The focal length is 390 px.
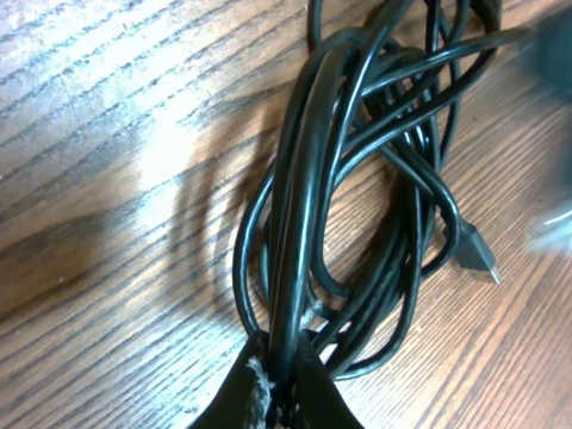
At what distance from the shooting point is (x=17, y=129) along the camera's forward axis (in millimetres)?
100

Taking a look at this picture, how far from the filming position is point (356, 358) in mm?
152

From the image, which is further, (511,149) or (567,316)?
(567,316)

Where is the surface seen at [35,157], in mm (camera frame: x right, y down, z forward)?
(-67, -15, 103)

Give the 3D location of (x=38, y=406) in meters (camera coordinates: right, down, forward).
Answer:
(-0.070, 0.055, 0.109)

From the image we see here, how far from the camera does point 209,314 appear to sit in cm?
13.1

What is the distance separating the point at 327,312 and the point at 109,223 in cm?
8.6

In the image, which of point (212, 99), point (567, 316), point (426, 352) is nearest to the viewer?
point (212, 99)

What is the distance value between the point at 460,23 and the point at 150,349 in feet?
0.571

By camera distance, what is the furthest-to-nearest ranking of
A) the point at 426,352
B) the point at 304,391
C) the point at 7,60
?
the point at 426,352
the point at 7,60
the point at 304,391

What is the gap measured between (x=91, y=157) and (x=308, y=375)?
8.4 centimetres

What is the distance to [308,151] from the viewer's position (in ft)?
0.285

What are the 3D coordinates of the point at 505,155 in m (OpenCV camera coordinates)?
(0.115, -0.031, 0.202)

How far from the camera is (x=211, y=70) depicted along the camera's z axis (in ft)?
0.403

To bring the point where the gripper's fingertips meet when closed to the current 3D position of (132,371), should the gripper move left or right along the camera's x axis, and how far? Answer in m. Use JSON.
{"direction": "left", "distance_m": 0.047}

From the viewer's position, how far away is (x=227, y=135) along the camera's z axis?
0.418 feet

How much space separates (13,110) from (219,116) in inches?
2.20

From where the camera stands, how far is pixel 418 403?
18.8 cm

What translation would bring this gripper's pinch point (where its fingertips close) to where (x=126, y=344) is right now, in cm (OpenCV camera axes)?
(-4.8, 0.6, 2.4)

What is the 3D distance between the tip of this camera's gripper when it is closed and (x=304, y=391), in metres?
0.031

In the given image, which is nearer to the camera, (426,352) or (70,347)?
(70,347)

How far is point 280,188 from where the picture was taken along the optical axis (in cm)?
9.9

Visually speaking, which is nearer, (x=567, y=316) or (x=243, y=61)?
(x=243, y=61)

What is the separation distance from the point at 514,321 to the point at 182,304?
193mm

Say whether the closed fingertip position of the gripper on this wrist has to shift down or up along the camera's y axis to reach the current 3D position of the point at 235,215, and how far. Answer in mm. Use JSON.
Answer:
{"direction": "up", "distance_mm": 34}

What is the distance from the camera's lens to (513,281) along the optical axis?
21.6 cm

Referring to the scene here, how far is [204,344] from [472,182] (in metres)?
0.147
